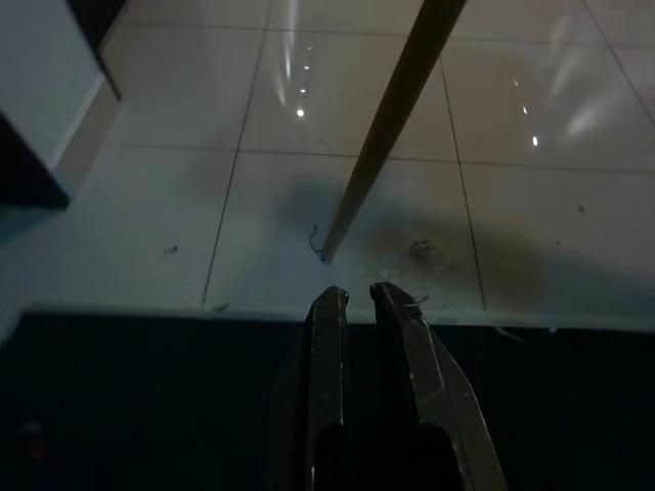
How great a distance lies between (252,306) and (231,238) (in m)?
0.170

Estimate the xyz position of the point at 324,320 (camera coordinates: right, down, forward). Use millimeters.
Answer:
(-2, 17, 97)

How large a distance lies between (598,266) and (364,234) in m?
0.511

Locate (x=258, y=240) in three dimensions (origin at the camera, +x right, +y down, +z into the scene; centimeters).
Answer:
(-16.4, -1.1, 92.1)

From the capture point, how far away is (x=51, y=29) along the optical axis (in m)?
0.888

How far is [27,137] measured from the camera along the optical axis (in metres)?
0.838

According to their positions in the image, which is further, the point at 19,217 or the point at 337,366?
the point at 19,217

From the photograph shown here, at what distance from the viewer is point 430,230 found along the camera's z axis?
0.951 metres

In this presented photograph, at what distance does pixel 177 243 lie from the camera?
910 mm

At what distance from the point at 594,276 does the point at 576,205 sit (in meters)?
0.188

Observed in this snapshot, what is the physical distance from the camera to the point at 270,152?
1064 millimetres

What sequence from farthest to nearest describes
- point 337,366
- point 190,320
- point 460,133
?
point 460,133 > point 190,320 > point 337,366

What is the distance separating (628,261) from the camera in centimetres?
91.4

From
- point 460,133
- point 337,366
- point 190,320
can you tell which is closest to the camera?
point 337,366

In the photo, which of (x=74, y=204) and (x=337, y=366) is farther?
(x=74, y=204)

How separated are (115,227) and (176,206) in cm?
14.0

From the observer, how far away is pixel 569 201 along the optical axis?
3.261 feet

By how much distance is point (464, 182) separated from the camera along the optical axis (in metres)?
1.027

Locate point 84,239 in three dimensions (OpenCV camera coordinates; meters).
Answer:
(-0.546, -0.014, 0.913)

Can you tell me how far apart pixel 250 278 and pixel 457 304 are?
16.99 inches

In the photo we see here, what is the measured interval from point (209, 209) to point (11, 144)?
0.394m

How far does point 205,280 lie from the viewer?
865 mm
